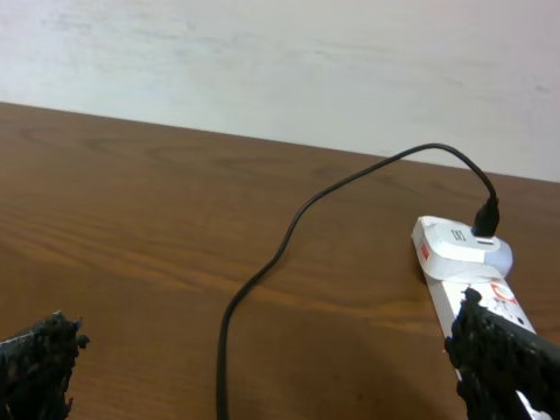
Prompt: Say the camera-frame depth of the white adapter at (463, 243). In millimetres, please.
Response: It's about 327 millimetres away.

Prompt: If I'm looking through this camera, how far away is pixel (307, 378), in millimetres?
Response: Its depth is about 264 millimetres.

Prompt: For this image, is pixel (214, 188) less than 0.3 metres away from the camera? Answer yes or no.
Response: no

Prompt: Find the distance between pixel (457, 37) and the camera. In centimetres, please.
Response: 51.6 centimetres.

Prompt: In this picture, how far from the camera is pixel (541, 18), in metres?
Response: Close to 0.495 metres.

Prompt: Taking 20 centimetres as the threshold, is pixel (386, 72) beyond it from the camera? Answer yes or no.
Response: yes

